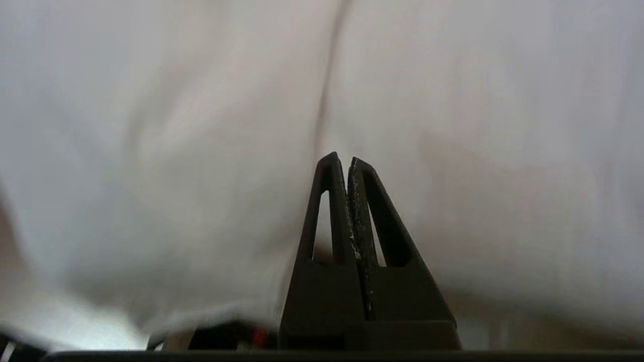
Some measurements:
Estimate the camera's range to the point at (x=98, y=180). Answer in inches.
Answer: 8.4 inches or so.
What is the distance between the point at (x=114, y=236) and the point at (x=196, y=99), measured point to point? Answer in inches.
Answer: approx 4.6 inches
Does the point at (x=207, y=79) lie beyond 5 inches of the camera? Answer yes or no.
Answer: Yes
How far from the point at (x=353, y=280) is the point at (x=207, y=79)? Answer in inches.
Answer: The distance is about 7.1 inches.
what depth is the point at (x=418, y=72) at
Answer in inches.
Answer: Somewhere near 8.0 inches.
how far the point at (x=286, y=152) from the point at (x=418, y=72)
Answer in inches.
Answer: 3.9 inches
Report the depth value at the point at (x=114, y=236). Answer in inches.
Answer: Roughly 8.9 inches from the viewpoint.
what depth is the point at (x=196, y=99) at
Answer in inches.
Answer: It's 8.2 inches away.
